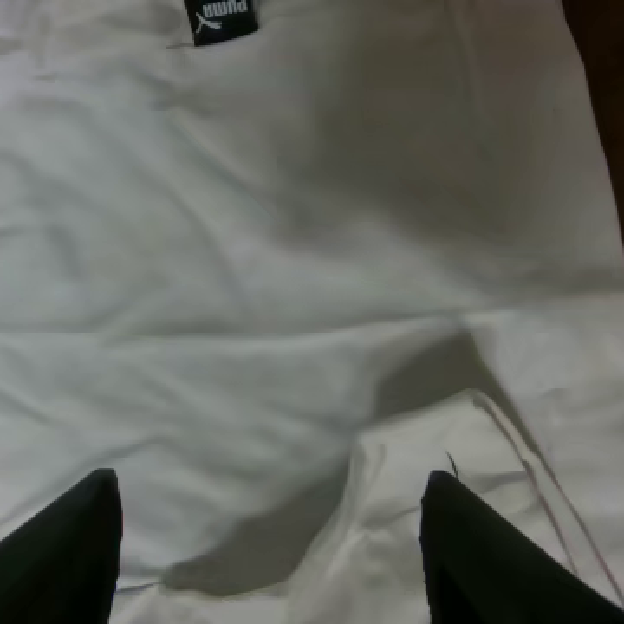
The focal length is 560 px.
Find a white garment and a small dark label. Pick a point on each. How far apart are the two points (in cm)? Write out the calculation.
White garment: pixel (125, 250), depth ~ 16.7 cm
Small dark label: pixel (214, 32), depth ~ 14.9 cm
Difference in the image plane ~ 6.3 cm
Depth difference = 16.7 - 14.9 = 1.8 cm
Distance = sqrt(difference in the image plane**2 + depth difference**2) = sqrt(6.3**2 + 1.8**2) = 6.6 cm
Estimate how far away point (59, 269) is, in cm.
17.3
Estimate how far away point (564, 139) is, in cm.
13.5
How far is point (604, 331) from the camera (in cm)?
13.9
